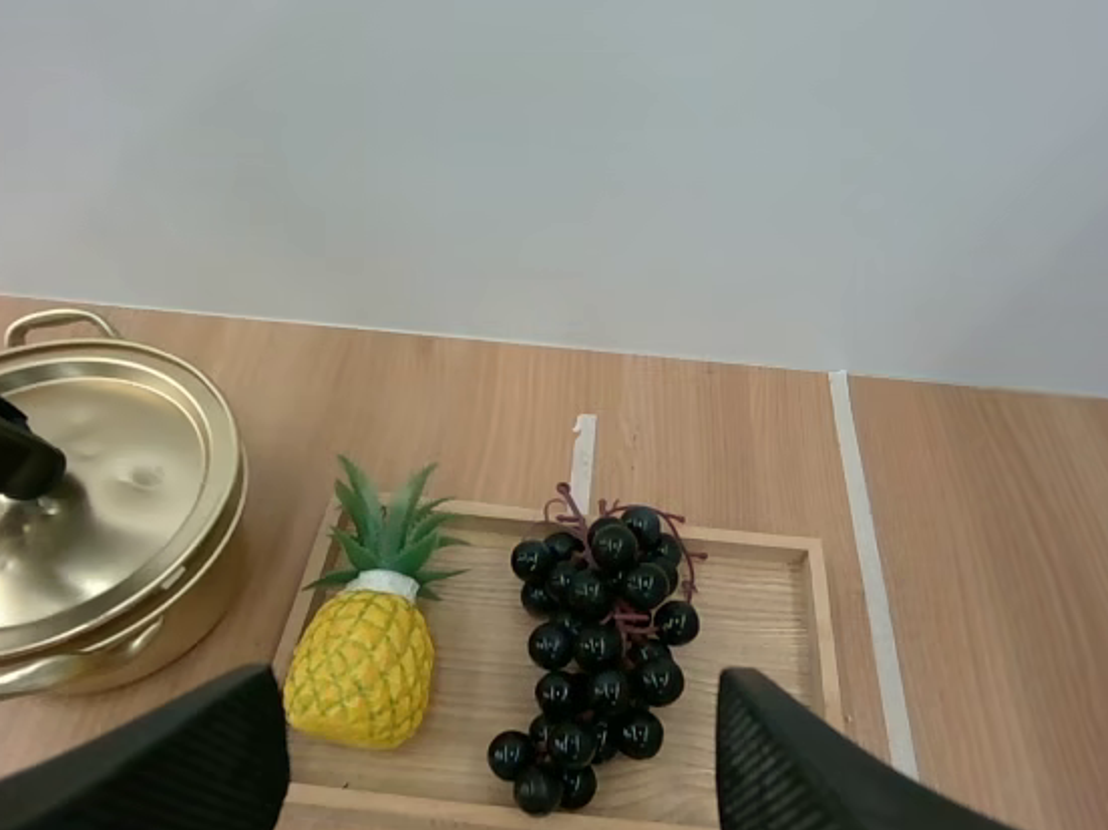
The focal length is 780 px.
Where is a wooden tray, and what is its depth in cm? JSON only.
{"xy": [765, 587], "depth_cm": 41.0}
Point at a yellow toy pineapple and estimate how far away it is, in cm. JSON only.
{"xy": [356, 688], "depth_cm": 30.9}
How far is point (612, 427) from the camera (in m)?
0.482
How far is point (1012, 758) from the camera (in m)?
0.370
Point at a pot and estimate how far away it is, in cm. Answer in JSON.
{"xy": [81, 587], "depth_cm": 31.9}
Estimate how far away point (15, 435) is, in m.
0.306
